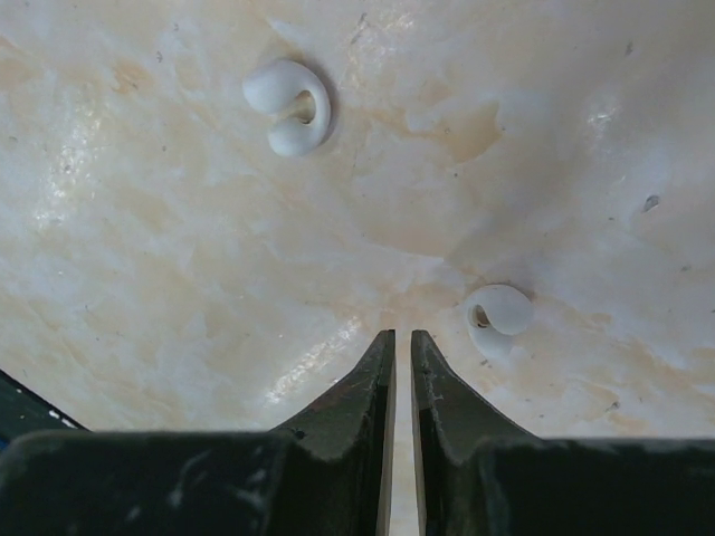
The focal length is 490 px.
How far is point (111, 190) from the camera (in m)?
0.182
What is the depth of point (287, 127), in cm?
14.5
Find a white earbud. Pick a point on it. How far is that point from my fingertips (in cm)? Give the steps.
Where the fingertips would meet: at (404, 338), depth ≈ 14.9 cm
White earbud: at (283, 78), depth ≈ 13.7 cm
Ahead = object depth - fingertip depth = 13.7 - 14.9 = -1.2 cm
Right of the fingertips ≈ -3.4 cm
Down from the fingertips ≈ -7.5 cm
Straight-line distance = √(ahead² + right² + down²) = √((-1.2)² + (-3.4)² + (-7.5)²) = 8.3 cm
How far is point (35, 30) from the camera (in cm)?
15.5
